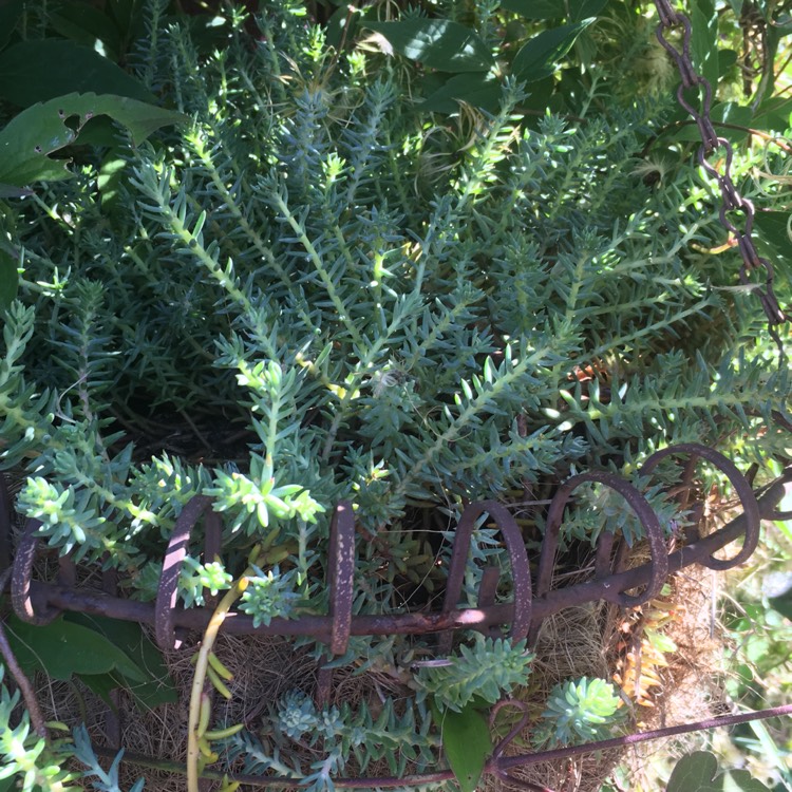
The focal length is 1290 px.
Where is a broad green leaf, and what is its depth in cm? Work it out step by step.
Pixel: (68, 649)
Edge pixels: (8, 636), (146, 675)
Size in the image = √((146 - 8)² + (675 - 636)²) = 143 px
Physical size ≈ 7.6 cm
Depth = focal length × physical size / size in the image = 1290 × 7.6 / 143 = 68.6 cm
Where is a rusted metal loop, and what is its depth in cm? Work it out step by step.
Pixel: (341, 576)
Edge pixels: (339, 654), (343, 501)
Size in the image = √((343 - 339)² + (654 - 501)²) = 153 px
Physical size ≈ 7.2 cm
Depth = focal length × physical size / size in the image = 1290 × 7.2 / 153 = 60.7 cm
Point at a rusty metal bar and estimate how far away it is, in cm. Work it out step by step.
Pixel: (513, 559)
Edge pixels: (486, 501), (513, 639)
Size in the image = √((513 - 486)² + (639 - 501)²) = 141 px
Physical size ≈ 7.0 cm
Depth = focal length × physical size / size in the image = 1290 × 7.0 / 141 = 64.0 cm
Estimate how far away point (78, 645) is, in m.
0.681
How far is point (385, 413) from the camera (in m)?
0.699
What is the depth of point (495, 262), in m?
0.765
